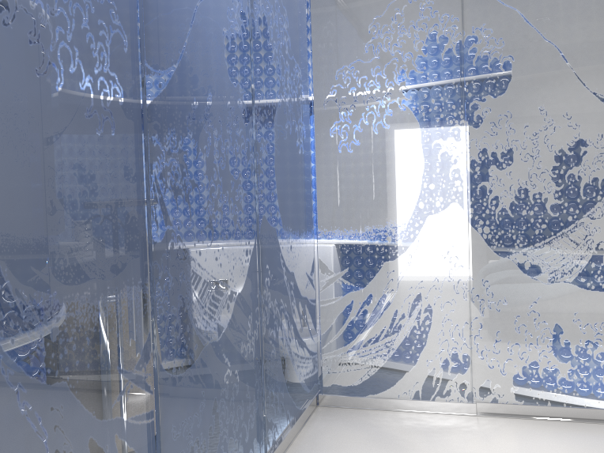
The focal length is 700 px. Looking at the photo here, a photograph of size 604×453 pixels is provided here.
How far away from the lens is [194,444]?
100 inches

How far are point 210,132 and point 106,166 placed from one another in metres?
0.79

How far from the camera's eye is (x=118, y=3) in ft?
6.82

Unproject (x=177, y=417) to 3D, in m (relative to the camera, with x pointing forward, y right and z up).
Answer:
(2.40, -0.43, -0.65)

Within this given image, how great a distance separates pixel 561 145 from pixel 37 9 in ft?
9.93

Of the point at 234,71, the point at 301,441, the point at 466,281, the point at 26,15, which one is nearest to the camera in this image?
the point at 26,15

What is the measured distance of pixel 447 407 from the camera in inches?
162

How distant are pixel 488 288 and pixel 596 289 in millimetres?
558

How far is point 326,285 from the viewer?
13.9 ft

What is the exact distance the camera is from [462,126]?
3.99 meters

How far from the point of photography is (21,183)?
162 cm

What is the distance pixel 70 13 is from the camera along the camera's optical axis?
183 centimetres

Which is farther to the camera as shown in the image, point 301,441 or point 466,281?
point 466,281

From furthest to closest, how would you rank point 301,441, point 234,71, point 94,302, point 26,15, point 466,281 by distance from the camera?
point 466,281, point 301,441, point 234,71, point 94,302, point 26,15

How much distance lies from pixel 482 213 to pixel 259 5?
1.72 metres

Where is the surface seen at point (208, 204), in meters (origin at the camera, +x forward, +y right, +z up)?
(2.70, -0.36, 0.09)

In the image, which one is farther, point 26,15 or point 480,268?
point 480,268

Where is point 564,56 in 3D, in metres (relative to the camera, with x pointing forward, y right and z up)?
(3.86, 1.42, 0.92)

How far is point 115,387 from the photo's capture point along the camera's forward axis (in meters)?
2.04

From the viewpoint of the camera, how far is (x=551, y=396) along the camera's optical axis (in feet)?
13.1

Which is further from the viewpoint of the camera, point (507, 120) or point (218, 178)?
point (507, 120)

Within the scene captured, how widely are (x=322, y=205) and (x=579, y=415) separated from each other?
1.84 metres

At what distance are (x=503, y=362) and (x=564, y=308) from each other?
448mm
